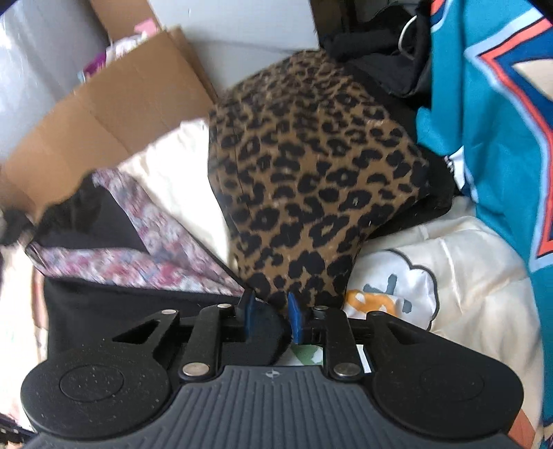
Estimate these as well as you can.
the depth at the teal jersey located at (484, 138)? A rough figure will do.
It's roughly 152 mm from the lens.
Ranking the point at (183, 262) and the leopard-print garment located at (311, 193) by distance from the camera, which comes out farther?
The point at (183, 262) is deeper.
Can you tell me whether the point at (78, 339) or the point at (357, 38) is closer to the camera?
The point at (78, 339) is the nearer one.
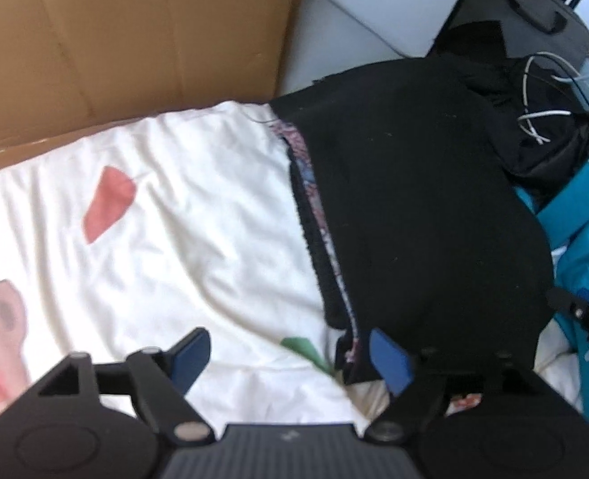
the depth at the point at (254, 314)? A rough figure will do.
It's roughly 273 mm from the lens.
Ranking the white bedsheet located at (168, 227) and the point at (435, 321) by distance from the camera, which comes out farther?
The white bedsheet located at (168, 227) is deeper.
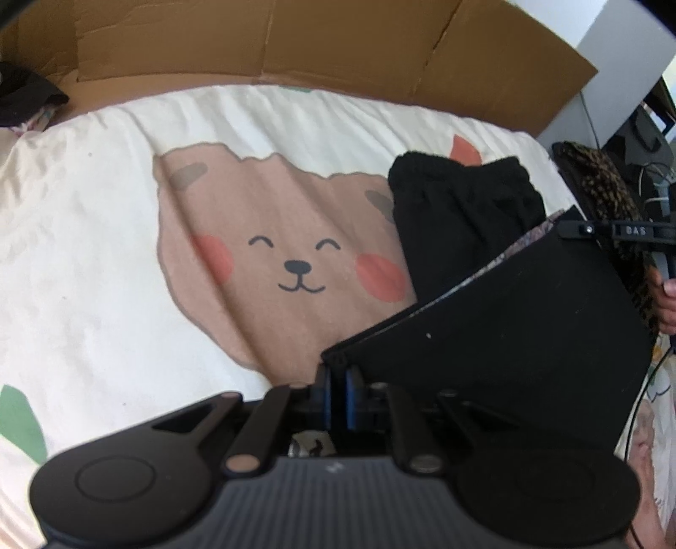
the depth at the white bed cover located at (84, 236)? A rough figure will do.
It's roughly 153 mm from the lens.
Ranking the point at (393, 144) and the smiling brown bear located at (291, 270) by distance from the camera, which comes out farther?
The point at (393, 144) is deeper.
